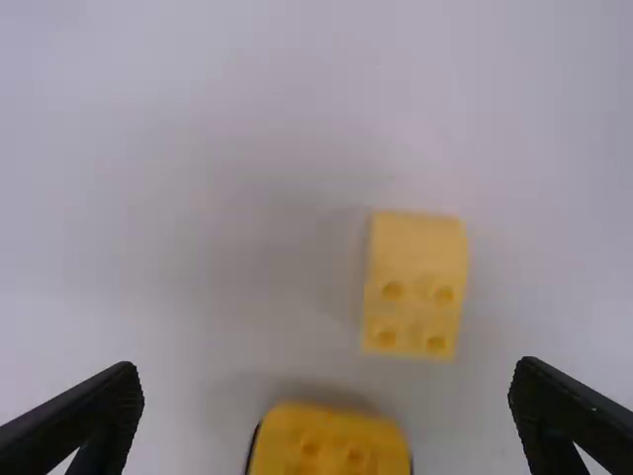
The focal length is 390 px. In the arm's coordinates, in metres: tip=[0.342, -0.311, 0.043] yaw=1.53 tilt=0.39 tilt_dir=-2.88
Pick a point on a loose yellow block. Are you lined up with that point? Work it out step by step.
Loose yellow block: pixel (414, 282)
Spot straight below the gripper: (345, 309)
Offset right in the picture ~ 0.026 m
Offset up in the picture ~ 0.017 m
Picture right, in the arm's axes = (cos(yaw), sin(yaw)) = (cos(1.53), sin(1.53)) = (0.041, 0.999)
Picture up, in the arm's axes = (-sin(yaw), cos(yaw)) = (-0.999, 0.041)
Move = offset right * picture right + offset up * picture up = 0.026 * (0.041, 0.999) + 0.017 * (-0.999, 0.041) = (-0.016, 0.027) m
Goal = tip + move = (0.342, -0.311) + (-0.016, 0.027) = (0.326, -0.284) m
Distance to move = sqrt((-0.016)**2 + 0.027**2) = 0.031 m
Lined up (within 0.02 m)? 0.031 >= 0.02, so no
